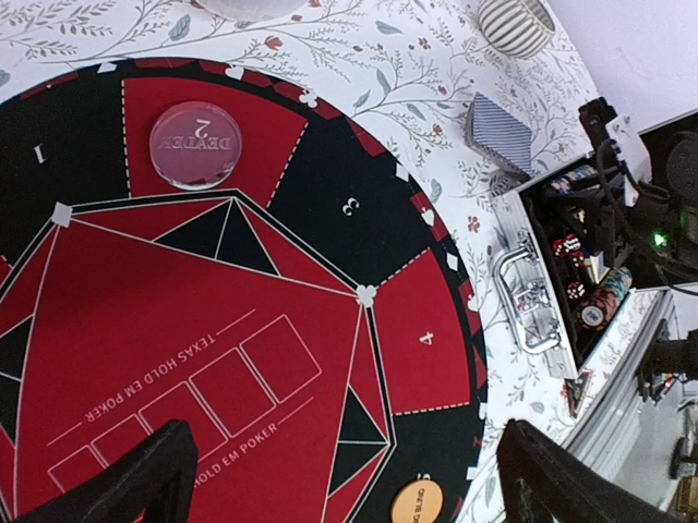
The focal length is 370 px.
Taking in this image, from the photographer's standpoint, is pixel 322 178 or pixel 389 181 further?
pixel 389 181

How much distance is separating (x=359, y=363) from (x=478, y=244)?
15.7 centimetres

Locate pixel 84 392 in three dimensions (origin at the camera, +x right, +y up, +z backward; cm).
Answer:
(-14.8, -7.7, -16.5)

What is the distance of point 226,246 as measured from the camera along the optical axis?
21.9 cm

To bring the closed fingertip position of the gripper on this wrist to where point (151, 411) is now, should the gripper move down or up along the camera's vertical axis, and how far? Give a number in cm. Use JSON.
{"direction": "down", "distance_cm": 3.7}

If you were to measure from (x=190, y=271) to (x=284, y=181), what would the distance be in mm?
86

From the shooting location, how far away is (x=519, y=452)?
80mm

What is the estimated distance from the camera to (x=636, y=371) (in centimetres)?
46.0

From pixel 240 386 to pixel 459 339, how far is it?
17.6 centimetres

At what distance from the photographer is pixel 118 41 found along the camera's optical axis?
8.02 inches

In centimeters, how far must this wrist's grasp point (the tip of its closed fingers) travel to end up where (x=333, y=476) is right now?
16.0

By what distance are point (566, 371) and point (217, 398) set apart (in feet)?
1.074

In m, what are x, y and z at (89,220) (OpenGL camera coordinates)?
(-0.150, 0.021, -0.183)

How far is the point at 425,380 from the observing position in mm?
267

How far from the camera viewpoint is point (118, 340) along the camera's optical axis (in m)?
0.180

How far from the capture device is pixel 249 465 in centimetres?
19.9

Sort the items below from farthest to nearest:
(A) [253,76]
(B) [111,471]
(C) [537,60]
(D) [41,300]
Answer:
(C) [537,60] → (A) [253,76] → (D) [41,300] → (B) [111,471]

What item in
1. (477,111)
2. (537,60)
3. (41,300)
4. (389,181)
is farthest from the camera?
(537,60)

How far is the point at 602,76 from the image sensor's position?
0.598 metres

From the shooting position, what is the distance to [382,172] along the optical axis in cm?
28.1

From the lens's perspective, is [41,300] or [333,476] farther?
[333,476]

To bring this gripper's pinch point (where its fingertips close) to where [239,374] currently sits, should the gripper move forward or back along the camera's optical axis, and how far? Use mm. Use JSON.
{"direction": "forward", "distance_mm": 115}

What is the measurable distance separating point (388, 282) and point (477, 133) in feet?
0.537

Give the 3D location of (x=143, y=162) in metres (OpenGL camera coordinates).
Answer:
(-0.126, 0.058, -0.203)

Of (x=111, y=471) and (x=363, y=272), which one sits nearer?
(x=111, y=471)

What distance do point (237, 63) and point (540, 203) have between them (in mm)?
318

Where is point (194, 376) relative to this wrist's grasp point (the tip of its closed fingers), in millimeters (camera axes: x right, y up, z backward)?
(-88, -18, -103)
